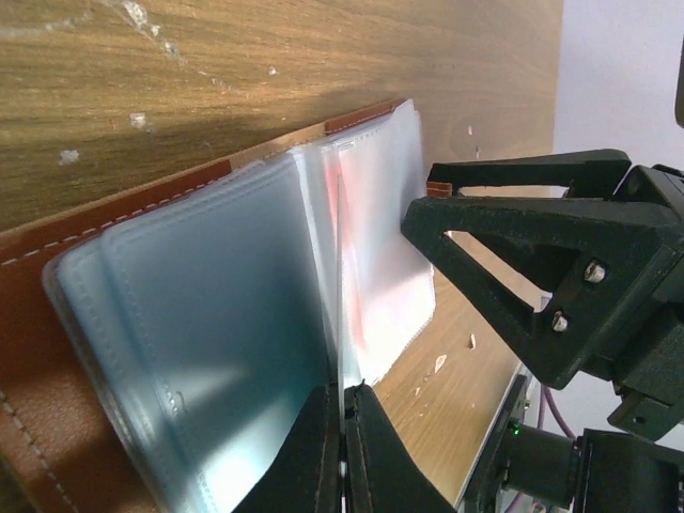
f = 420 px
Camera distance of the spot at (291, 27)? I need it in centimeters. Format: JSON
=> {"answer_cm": 11.3}
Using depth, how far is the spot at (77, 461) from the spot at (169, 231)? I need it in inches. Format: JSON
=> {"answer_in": 1.8}
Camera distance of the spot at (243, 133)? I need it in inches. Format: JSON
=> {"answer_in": 4.1}
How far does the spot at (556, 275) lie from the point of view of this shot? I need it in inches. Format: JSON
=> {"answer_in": 7.3}
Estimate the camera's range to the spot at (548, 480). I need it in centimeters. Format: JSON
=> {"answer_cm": 36.8}
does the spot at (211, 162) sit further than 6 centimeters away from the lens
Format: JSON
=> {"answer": true}
